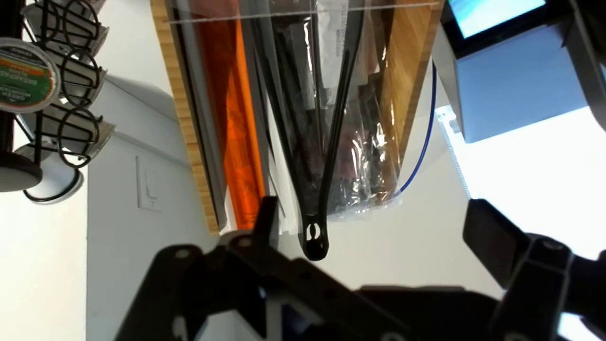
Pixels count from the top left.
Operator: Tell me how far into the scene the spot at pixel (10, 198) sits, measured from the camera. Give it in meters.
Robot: 0.654 m.
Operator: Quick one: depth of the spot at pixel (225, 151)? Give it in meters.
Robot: 0.262 m.
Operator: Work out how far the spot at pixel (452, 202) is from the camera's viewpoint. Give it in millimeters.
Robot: 852 mm.
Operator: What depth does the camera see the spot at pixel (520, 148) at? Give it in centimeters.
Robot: 82.6 cm.
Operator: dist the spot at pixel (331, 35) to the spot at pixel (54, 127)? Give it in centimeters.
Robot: 24.9 cm.
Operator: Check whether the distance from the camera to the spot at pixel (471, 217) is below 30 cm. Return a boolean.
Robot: True
